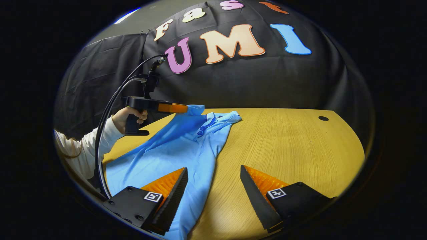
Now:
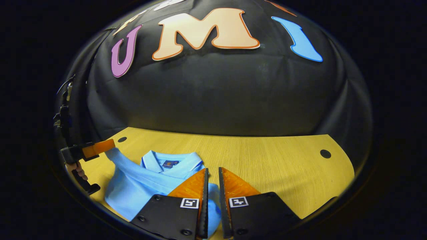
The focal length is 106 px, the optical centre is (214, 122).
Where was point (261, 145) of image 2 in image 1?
[274, 111]
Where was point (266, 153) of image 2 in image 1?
[276, 114]
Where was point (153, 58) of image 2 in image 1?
[206, 62]
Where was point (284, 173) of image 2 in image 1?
[284, 121]
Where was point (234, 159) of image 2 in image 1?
[256, 115]
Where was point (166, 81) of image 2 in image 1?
[216, 75]
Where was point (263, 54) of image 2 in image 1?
[268, 57]
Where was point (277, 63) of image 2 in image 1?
[277, 61]
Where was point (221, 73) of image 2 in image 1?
[246, 70]
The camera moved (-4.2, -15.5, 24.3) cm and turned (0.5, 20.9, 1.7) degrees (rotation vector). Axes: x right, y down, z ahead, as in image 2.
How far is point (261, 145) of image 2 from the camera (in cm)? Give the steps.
Match in image 1: (274, 111)
Lens distortion: too large to triangulate
Estimated depth ≈ 32.3 cm
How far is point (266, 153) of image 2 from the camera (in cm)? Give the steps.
Match in image 1: (276, 114)
Lens distortion: too large to triangulate
Estimated depth ≈ 28.5 cm
